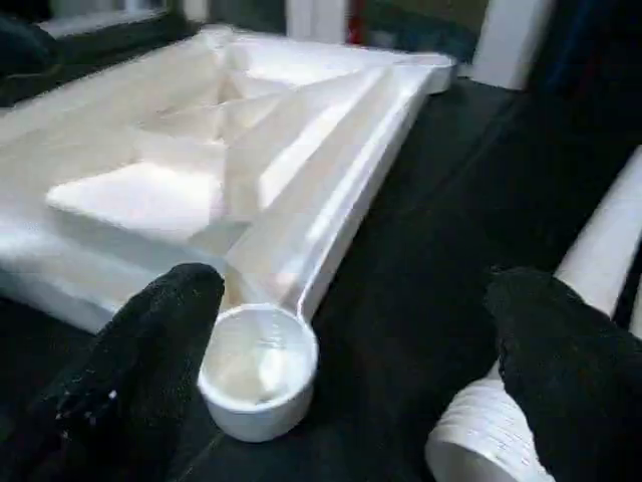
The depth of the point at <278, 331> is 22.0 cm.
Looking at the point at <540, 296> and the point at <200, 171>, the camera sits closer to the point at <540, 296>.
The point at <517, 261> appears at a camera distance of 33.0 cm.
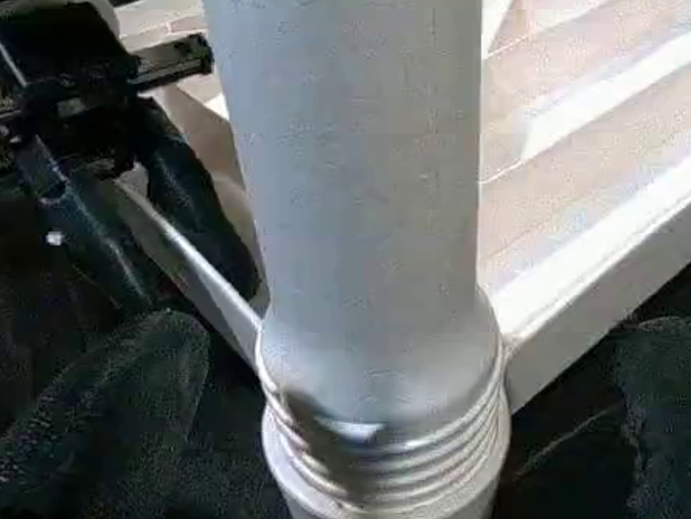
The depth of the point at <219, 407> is 19.7 cm.
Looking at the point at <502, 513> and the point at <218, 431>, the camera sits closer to the point at <502, 513>.
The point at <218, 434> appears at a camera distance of 18.9 cm.
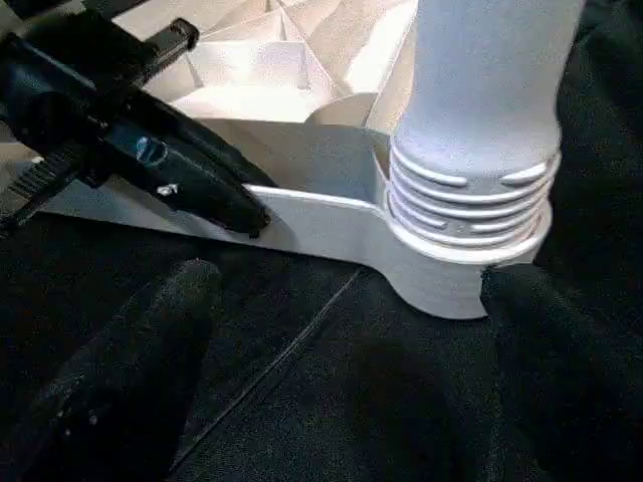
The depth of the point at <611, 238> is 19.2 cm.
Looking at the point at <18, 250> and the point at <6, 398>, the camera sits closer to the point at <6, 398>.
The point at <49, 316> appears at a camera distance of 19.8 cm.
